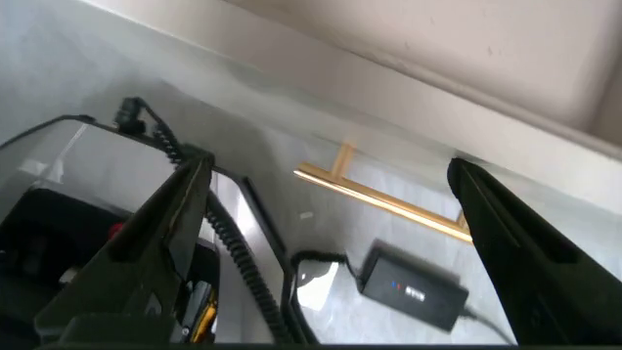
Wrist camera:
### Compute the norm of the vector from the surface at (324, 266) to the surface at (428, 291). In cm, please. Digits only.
23.1

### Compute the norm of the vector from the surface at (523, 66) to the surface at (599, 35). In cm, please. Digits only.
7.4

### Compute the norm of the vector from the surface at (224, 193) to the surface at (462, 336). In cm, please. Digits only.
63.3

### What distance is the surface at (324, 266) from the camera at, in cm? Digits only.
70.2

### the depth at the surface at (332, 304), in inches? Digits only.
27.9

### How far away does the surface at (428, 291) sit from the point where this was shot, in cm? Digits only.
68.5

